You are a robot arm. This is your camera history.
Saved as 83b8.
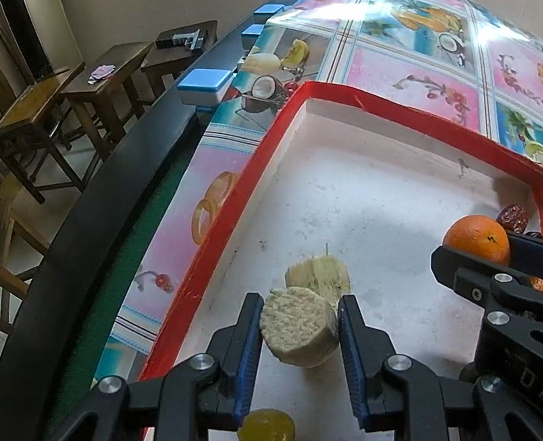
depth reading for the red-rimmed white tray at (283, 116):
18.3 centimeters
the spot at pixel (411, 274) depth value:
15.6 centimeters
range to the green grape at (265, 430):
10.5 centimeters
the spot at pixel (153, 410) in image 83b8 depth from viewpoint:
6.3 centimeters
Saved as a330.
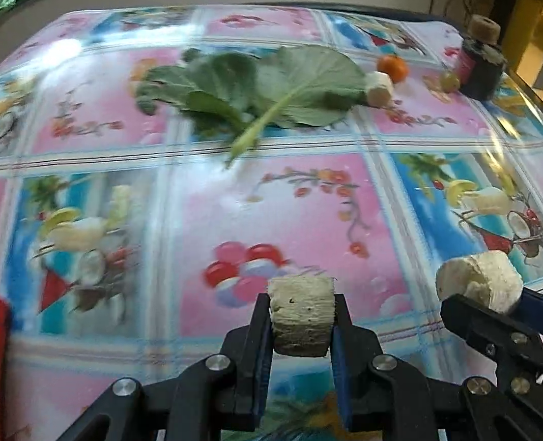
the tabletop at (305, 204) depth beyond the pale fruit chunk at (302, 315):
8.4 centimeters
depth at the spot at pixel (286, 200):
19.4 centimeters
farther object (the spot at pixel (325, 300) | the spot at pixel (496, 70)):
the spot at pixel (496, 70)
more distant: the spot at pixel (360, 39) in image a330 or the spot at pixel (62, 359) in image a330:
the spot at pixel (360, 39) in image a330
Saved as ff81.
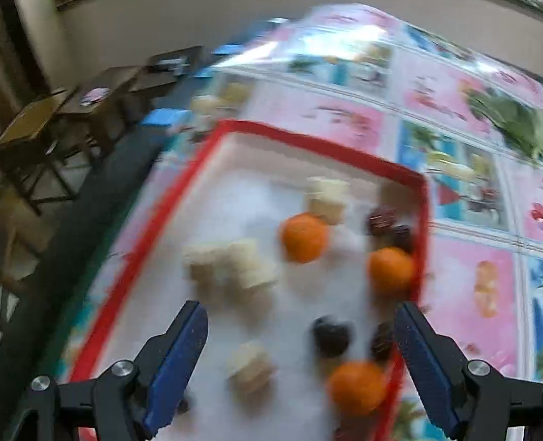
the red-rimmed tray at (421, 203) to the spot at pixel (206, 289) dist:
18.4 centimeters
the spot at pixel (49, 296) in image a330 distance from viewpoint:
15.6 centimeters
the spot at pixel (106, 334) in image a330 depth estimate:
14.6 centimeters
